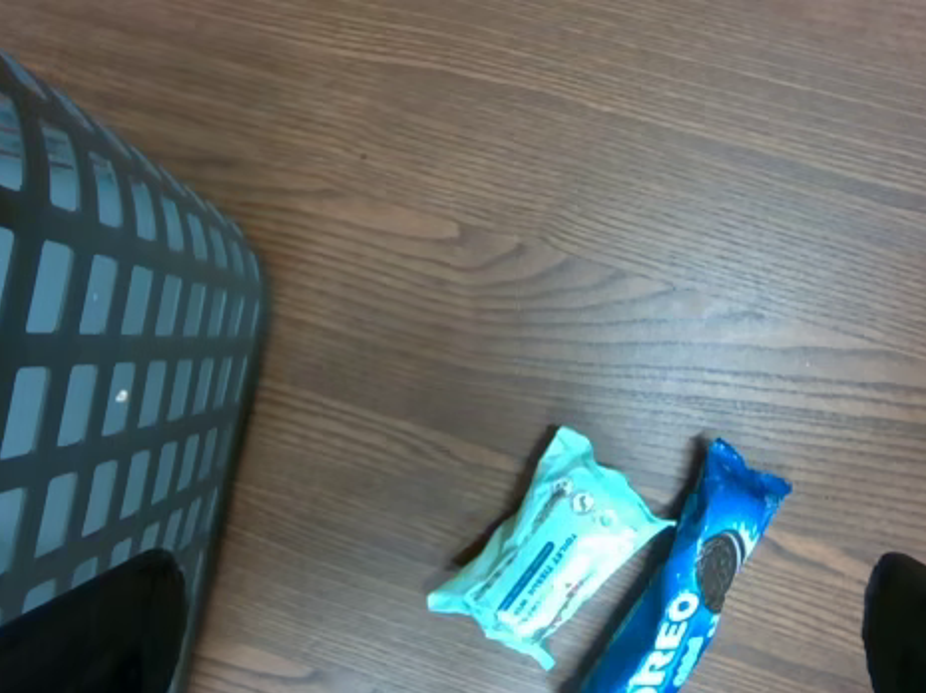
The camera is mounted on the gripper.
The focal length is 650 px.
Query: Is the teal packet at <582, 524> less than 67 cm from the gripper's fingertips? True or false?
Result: true
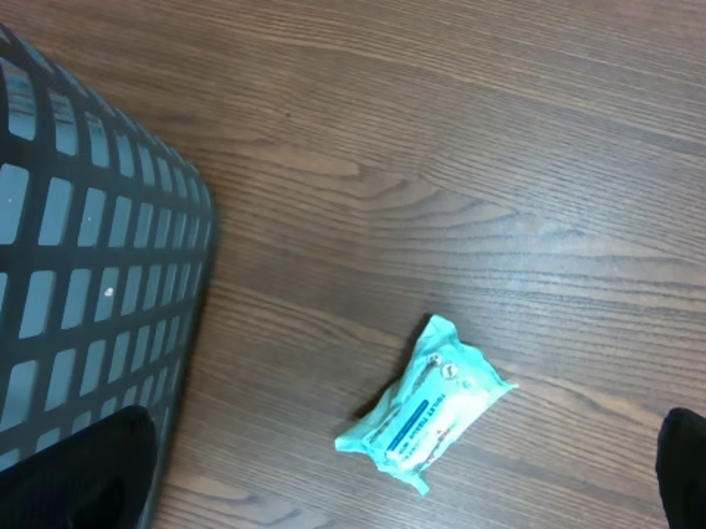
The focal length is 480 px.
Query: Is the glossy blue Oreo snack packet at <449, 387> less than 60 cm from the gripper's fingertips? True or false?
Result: true
